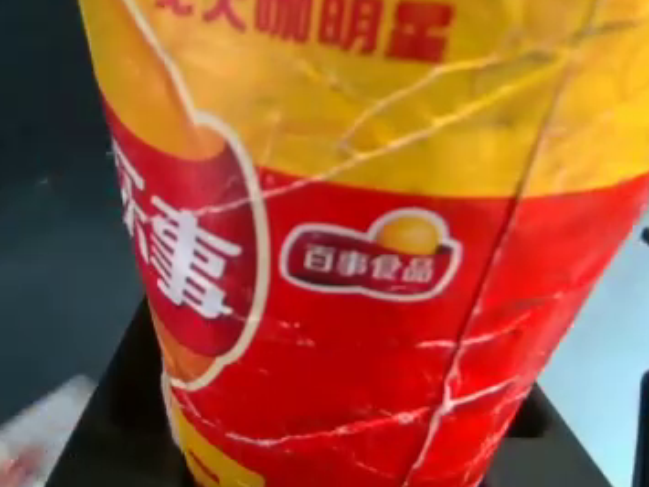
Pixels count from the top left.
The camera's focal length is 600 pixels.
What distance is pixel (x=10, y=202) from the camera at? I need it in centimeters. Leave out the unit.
44.6
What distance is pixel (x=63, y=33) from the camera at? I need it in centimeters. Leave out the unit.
42.3
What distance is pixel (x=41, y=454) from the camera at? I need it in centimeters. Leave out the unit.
33.2
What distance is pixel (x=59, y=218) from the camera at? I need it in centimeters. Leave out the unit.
49.5
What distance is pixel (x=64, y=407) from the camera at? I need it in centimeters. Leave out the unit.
36.0
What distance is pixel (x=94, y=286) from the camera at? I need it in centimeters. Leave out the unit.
45.4
